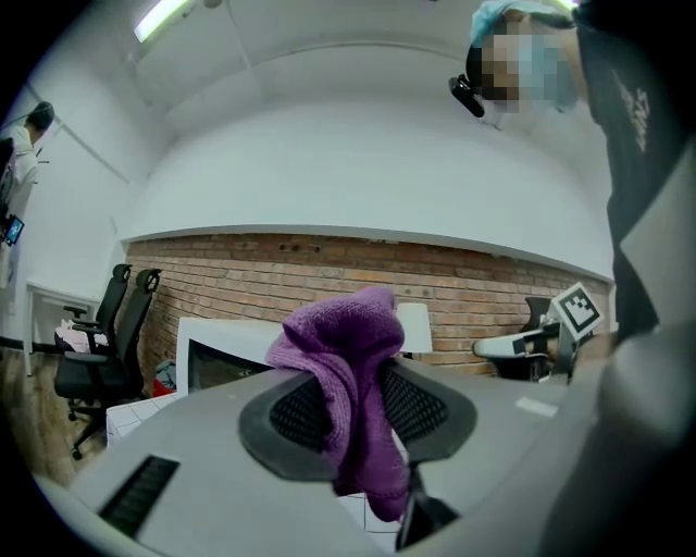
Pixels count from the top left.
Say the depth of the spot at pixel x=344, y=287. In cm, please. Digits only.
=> 75.2
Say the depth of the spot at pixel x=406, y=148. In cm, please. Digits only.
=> 80.6
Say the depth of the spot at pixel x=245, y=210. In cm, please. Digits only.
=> 74.2
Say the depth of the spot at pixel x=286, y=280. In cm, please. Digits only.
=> 77.7
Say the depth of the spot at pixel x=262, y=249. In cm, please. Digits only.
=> 83.0
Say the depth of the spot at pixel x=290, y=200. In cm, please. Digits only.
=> 73.3
